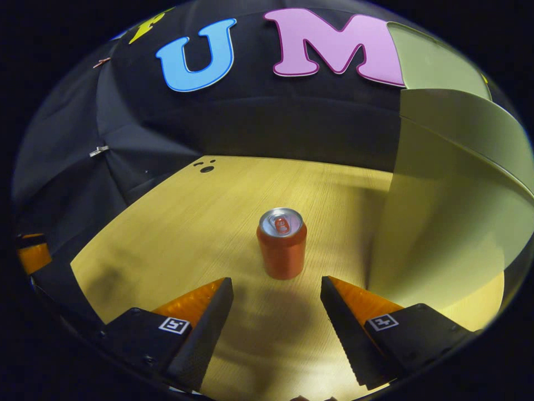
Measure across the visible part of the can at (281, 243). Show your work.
Actual size: about 5.5 cm
Endpoints: (259, 243), (305, 243)
Size in the image = 305 - 259 = 46 px
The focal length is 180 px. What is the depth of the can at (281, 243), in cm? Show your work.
Distance = focal length * actual size / size in the image = 180 * 5.5 / 46 = 21.5 cm
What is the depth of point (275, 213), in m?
0.226
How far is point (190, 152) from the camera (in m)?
0.713
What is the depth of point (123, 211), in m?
0.468
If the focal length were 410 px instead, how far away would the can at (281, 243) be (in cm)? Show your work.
Distance = focal length * actual size / size in the image = 410 * 5.5 / 46 = 49.0 cm
